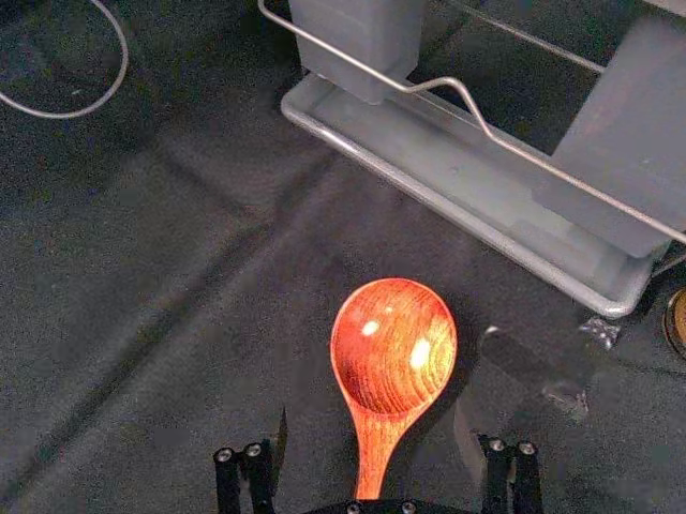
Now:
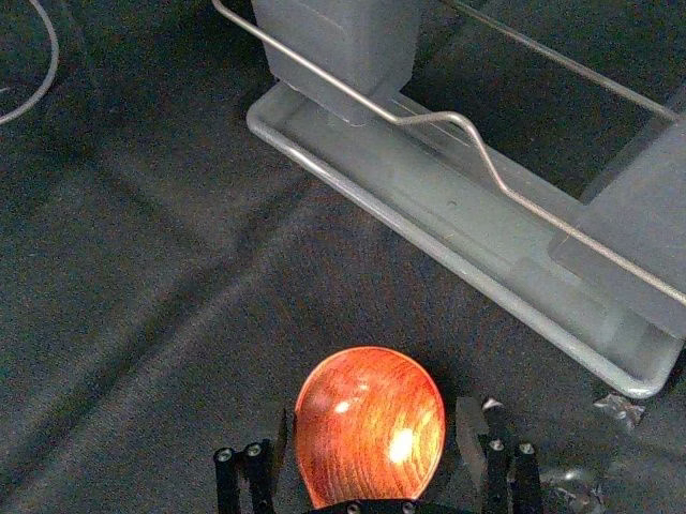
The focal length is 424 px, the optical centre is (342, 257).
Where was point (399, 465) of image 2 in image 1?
[418, 376]
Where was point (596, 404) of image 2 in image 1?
[581, 327]
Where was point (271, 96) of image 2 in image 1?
[301, 87]
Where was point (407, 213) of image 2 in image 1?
[418, 178]
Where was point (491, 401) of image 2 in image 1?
[493, 327]
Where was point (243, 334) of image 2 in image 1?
[283, 280]
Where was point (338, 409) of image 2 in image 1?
[368, 331]
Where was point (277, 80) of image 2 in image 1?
[305, 74]
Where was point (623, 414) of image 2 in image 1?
[603, 335]
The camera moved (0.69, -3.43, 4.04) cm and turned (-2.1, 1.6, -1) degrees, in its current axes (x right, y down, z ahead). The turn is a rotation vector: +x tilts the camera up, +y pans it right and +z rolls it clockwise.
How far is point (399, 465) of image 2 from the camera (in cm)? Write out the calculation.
In image 1: (418, 376)
Lens distortion: small
With the camera's turn undone = (418, 376) rotated by (2.1, -1.6, 1) degrees = (403, 360)
Parallax in y = 360 - 465 = -105 px
Pixels from centre = 360 - 257 = 103 px
Depth = (focal length × move down - pixels from centre × move ahead) / parallax = (424 × (-3.43) - 103 × 4.04) / (-105) = (-1454.32 - 416.12) / (-105) = -1870.44 / (-105) = 17.8 cm
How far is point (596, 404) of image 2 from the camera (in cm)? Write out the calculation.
In image 1: (581, 327)
Lens distortion: small
With the camera's turn undone = (581, 327) rotated by (2.1, -1.6, 1) degrees = (563, 314)
Parallax in y = 314 - 404 = -90 px
Pixels from centre = 314 - 257 = 57 px
Depth = (focal length × move down - pixels from centre × move ahead) / parallax = (424 × (-3.43) - 57 × 4.04) / (-90) = (-1454.32 - 230.28) / (-90) = -1684.6 / (-90) = 18.7 cm
